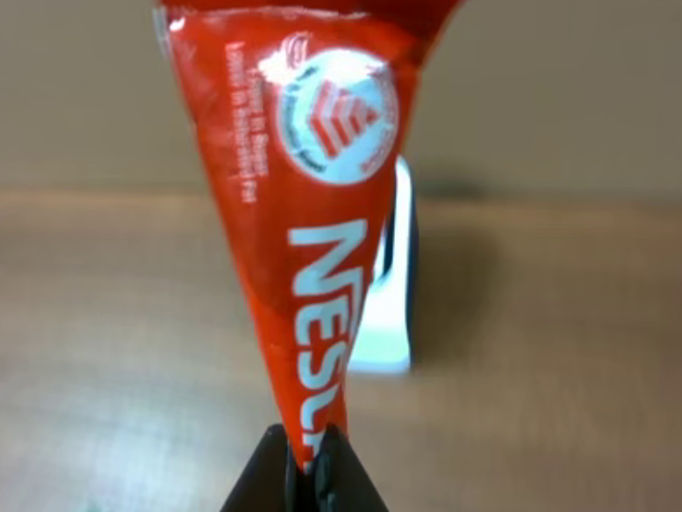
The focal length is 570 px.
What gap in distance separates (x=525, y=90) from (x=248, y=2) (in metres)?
0.334

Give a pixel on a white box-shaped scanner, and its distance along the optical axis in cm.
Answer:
(390, 307), 33.9 cm

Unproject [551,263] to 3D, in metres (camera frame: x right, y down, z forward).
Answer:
(0.144, 0.005, 0.401)

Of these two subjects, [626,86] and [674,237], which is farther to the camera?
[674,237]

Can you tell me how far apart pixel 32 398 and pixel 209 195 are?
22.7 cm

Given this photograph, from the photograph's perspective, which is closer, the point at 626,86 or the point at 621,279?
the point at 626,86

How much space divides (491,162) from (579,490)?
0.220 metres

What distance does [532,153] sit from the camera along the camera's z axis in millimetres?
403

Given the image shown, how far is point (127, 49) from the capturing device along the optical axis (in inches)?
16.06

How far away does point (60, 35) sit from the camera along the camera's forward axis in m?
0.411

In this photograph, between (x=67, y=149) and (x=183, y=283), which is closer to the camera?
(x=183, y=283)

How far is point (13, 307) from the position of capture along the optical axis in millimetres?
501

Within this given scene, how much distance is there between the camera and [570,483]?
318 millimetres

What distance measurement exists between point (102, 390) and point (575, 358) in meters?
0.333

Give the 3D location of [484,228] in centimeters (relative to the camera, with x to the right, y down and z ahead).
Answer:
(10.6, -2.1, 43.1)

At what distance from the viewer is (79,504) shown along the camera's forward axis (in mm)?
373

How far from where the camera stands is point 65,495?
1.244 ft

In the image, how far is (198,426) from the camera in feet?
1.270
